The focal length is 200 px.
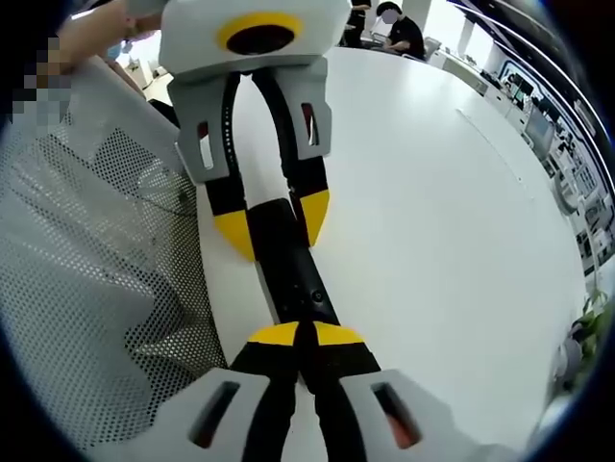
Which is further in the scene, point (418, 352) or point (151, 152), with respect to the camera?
point (151, 152)

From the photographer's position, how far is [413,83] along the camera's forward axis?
36.7 centimetres

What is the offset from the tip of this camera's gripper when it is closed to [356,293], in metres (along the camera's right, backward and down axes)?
(0.027, -0.018, -0.008)

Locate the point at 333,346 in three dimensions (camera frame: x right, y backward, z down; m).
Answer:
(0.012, -0.076, 0.049)

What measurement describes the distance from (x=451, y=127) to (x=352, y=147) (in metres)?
0.25

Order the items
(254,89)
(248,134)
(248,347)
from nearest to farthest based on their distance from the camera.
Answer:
(248,347), (248,134), (254,89)

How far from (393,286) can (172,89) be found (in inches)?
7.66

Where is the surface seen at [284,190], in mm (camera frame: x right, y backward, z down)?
(-19, -185, -38)

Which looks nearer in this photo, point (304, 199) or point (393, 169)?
point (304, 199)

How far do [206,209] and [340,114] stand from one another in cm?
21.8

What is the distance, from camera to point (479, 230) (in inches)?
6.92

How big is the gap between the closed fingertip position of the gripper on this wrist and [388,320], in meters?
0.06

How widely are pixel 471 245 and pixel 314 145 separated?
19.6cm

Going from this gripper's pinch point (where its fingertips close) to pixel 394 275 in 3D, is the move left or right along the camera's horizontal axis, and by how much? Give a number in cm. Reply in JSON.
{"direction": "right", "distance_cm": 6.2}

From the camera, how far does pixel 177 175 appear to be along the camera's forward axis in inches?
6.98

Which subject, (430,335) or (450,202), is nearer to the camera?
(430,335)

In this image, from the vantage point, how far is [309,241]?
0.475 ft

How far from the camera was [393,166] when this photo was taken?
0.21m

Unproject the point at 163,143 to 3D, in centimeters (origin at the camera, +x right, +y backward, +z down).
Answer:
(-15.6, -16.8, -9.6)

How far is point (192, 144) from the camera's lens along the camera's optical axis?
0.09 m

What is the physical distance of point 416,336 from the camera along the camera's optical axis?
5.09 inches

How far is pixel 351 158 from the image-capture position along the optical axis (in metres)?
0.21

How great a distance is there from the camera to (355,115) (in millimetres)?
252

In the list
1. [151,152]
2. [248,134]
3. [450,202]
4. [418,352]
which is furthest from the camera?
[248,134]

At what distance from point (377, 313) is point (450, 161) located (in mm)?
240

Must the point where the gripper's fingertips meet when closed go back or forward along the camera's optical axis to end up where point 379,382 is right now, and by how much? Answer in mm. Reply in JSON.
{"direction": "back", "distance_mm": 80}

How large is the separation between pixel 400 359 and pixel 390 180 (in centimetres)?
17.1
